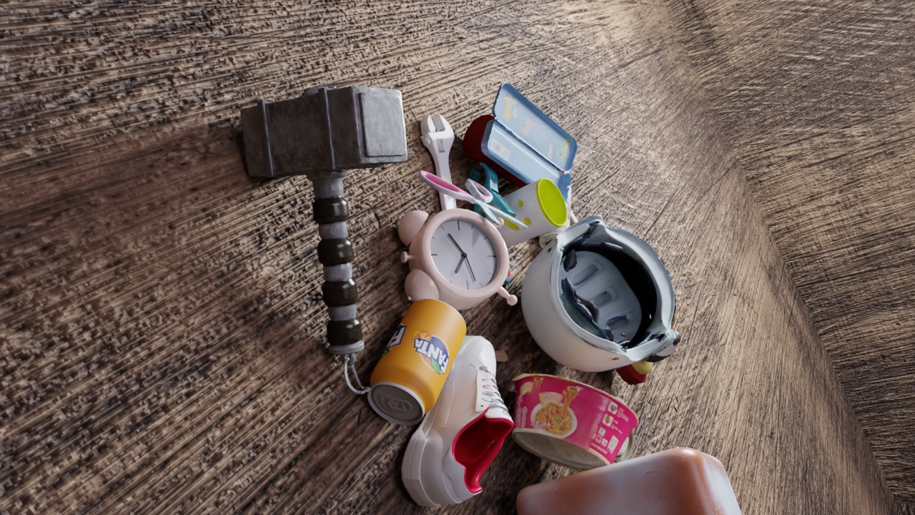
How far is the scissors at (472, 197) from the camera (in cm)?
94.5
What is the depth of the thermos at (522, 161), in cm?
112.8
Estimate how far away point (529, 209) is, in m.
1.01
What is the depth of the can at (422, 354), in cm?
77.2
